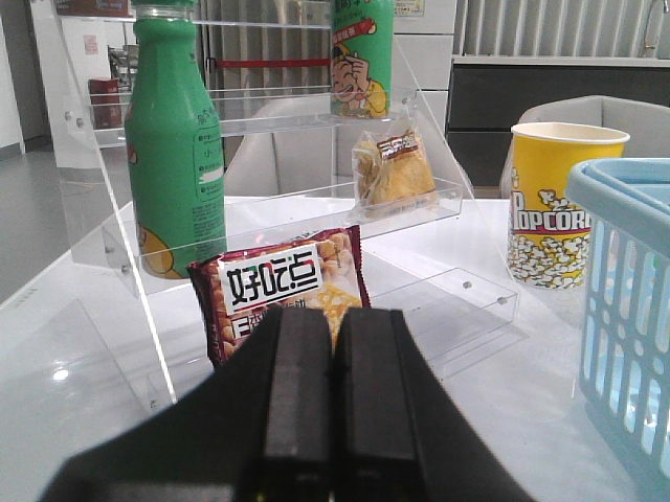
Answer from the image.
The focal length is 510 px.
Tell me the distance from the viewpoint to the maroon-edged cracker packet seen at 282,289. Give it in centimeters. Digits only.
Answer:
36.8
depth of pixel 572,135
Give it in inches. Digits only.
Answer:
23.2
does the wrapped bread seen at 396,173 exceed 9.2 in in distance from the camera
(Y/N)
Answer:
Y
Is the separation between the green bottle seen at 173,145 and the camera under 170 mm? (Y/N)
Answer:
N
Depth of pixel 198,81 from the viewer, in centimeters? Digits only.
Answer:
35.8
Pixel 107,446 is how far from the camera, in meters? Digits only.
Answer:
0.065
